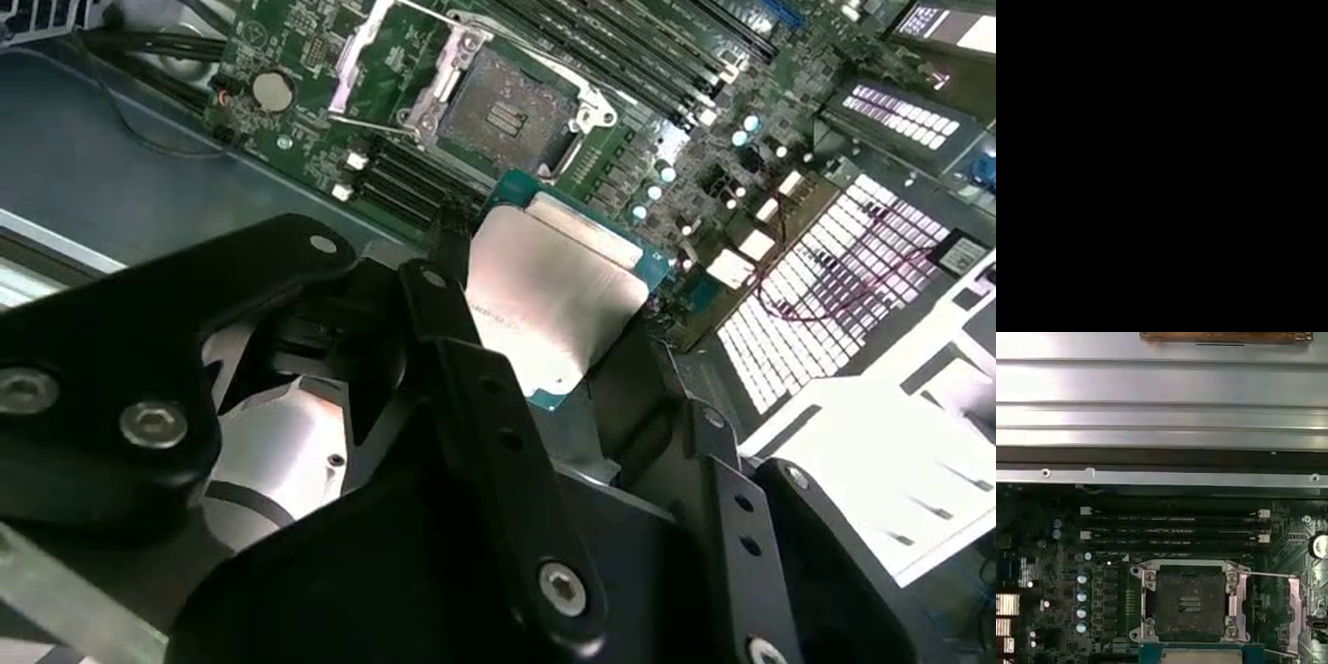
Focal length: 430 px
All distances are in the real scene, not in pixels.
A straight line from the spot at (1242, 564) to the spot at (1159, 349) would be 211 mm long.
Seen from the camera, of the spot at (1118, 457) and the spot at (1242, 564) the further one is the spot at (1242, 564).
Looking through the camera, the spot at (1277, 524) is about 361 mm away.
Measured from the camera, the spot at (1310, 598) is 355 mm away.
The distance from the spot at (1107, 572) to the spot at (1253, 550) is 126 mm.
